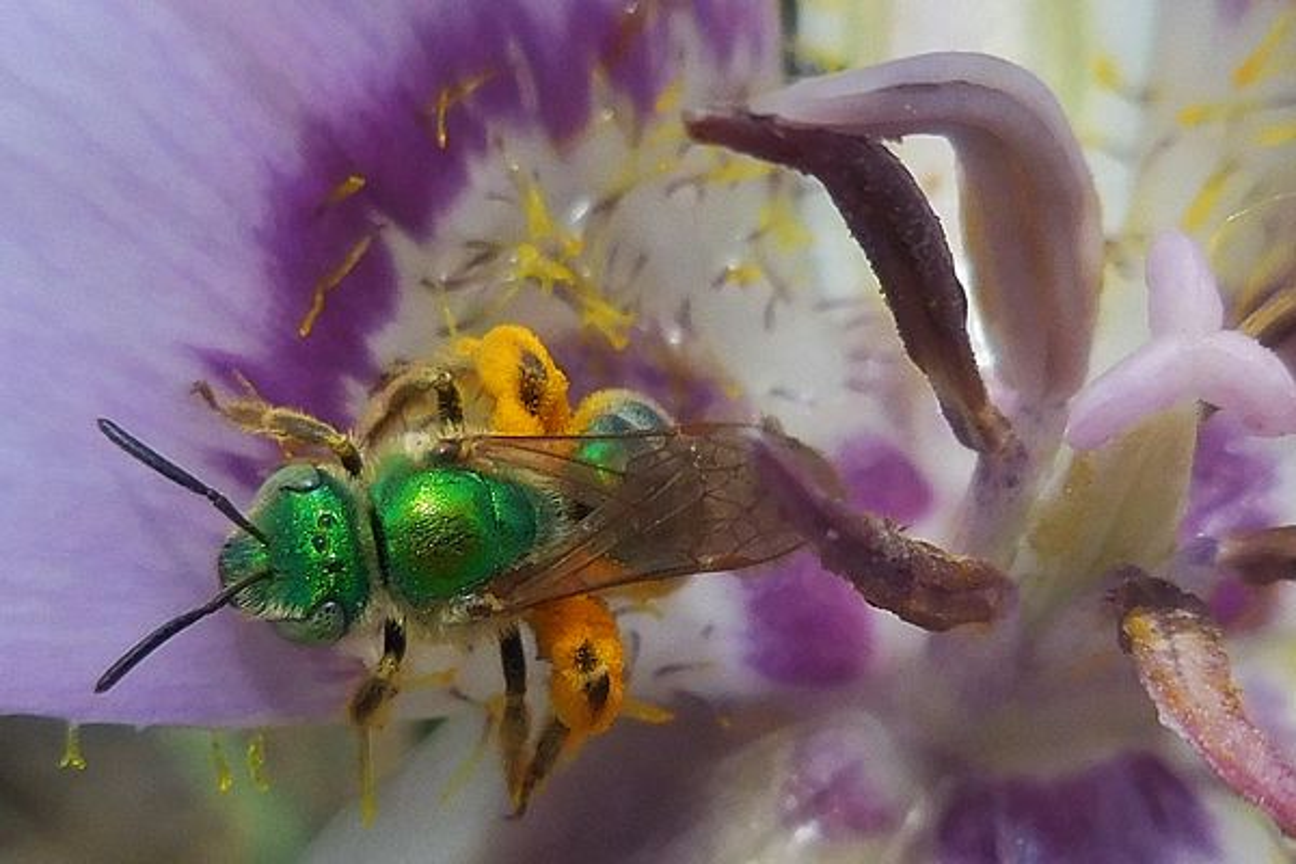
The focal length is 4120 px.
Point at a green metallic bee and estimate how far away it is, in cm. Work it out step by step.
Position in the image: (484, 528)
Opposite edges: (102, 677), (821, 469)
Apparent span = sqrt((821 - 102)^2 + (677 - 469)^2) = 748 px
True span ≈ 1.0 cm
Distance = focal length * true span / apparent span = 4120 * 1.0 / 748 = 5.5 cm
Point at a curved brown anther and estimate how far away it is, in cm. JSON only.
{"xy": [888, 253], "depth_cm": 5.8}
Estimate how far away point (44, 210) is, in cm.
5.7
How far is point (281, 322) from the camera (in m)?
0.060
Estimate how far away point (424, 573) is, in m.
0.057
